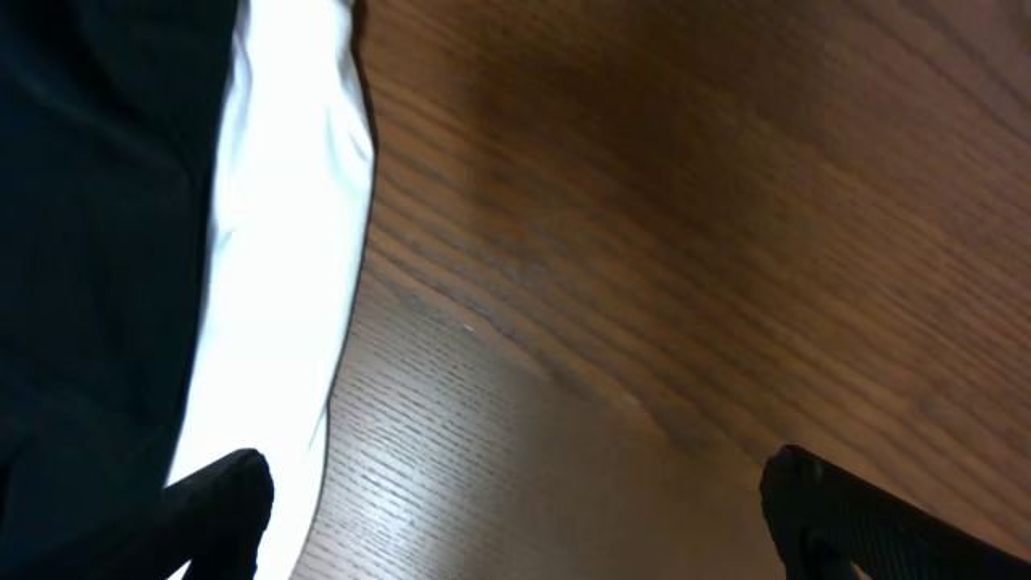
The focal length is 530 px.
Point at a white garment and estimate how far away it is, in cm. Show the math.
Position in the image: (295, 144)
Edge pixels: (210, 277), (352, 297)
Size in the image = sqrt((352 - 210)**2 + (297 - 277)**2) = 143 px
Actual size ~ 5.8 cm
Distance = focal length * actual size / size in the image = 530 * 5.8 / 143 = 21.5 cm
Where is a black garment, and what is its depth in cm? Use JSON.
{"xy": [113, 63], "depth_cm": 19.3}
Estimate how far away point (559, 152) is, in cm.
22.2
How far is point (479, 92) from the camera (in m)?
0.218
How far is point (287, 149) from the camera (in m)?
0.209
